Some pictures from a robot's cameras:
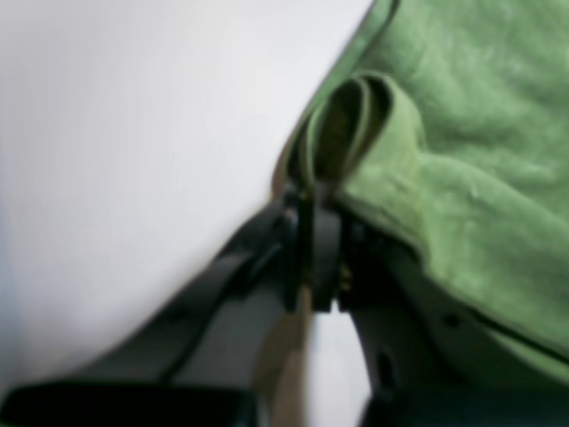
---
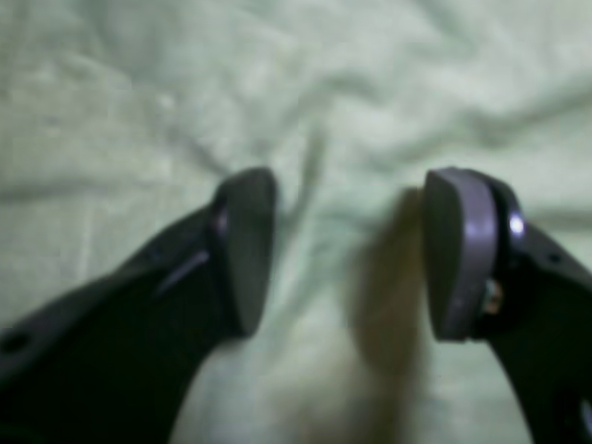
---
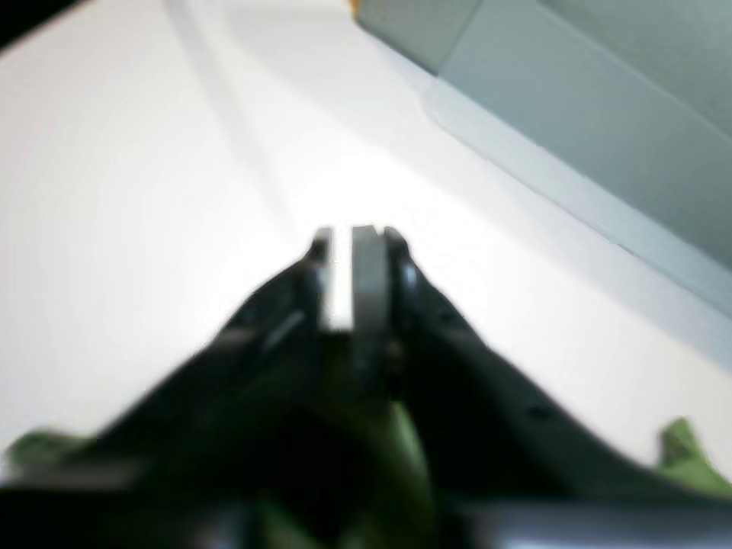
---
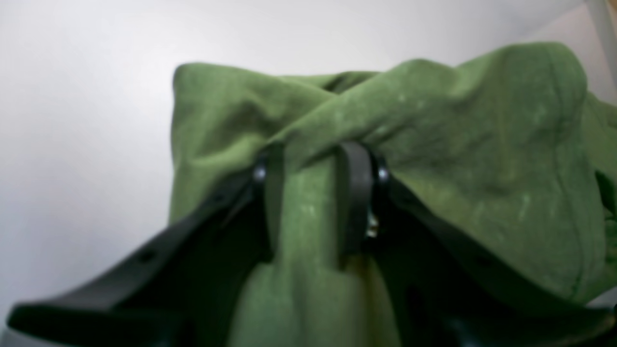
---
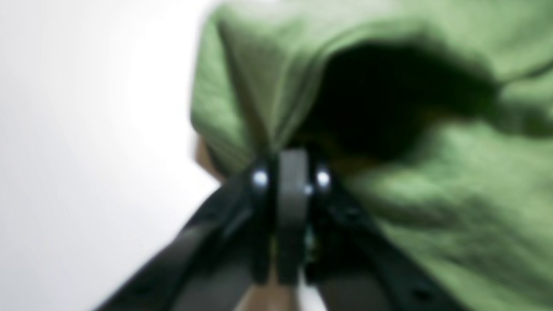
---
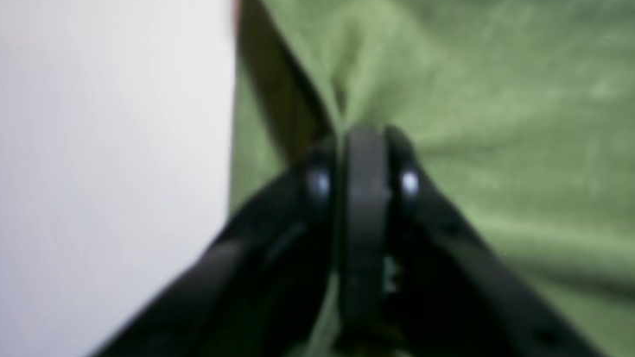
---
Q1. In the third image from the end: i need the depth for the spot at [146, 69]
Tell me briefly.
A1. Approximately 0.111 m.

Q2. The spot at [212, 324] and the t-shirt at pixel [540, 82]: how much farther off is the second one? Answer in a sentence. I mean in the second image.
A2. My estimate is 0.023 m.

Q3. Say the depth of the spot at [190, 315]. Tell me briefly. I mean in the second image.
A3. Roughly 0.085 m from the viewpoint.

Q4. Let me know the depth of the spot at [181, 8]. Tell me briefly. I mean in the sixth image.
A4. Somewhere near 0.147 m.

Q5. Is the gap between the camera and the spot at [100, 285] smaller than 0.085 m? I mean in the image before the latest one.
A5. No.

